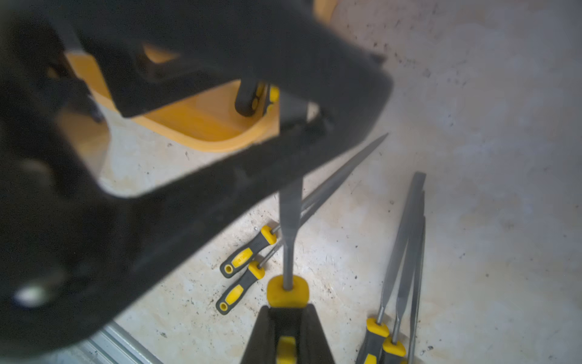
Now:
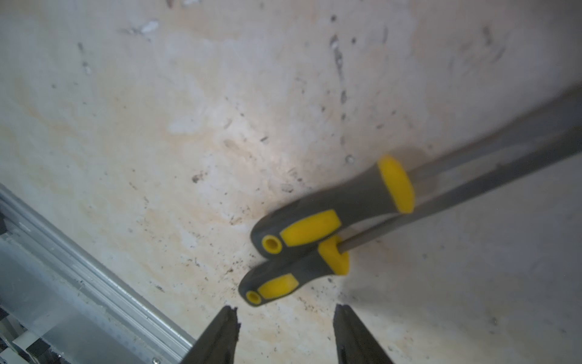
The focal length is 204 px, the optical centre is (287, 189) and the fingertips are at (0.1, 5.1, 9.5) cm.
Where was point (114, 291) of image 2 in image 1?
[124, 352]
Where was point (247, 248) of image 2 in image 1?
[220, 281]
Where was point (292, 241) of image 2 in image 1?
[236, 265]
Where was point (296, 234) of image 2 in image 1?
[237, 261]
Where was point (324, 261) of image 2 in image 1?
[251, 272]
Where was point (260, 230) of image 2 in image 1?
[223, 263]
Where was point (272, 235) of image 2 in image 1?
[228, 264]
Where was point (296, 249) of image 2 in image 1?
[238, 269]
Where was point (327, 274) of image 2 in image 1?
[255, 280]
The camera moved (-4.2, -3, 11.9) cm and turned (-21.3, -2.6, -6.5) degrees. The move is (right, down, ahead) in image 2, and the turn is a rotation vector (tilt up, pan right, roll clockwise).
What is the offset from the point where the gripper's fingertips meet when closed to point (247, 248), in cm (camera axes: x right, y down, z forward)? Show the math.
In image 1: (220, 281)
Lens distortion: small, but non-square pixels can throw off triangulation
Depth ~ 10.7 cm
Right of the camera ~ -2.1 cm
Down from the camera ~ 2.9 cm
Offset = (right, down, depth) - fingertips = (-2.1, 2.9, 10.7) - (0.1, 5.1, 9.5) = (-2.2, -2.2, 1.2) cm
Would closing now pinch that exact spot? no
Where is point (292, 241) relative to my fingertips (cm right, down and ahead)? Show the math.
In image 1: (236, 265)
Lens distortion: small, but non-square pixels can throw off triangulation
Depth ~ 7.8 cm
Right of the camera = (x - centre x) * depth / focal length = (292 - 287) * 7.8 / 204 = 0.2 cm
Down from the camera = (y - centre y) * depth / focal length = (241 - 189) * 7.8 / 204 = 2.0 cm
Offset = (right, down, depth) - fingertips = (0.2, 2.0, 7.8) - (0.1, 5.1, 9.5) = (0.1, -3.1, -1.7) cm
Would closing now pinch that exact spot? no
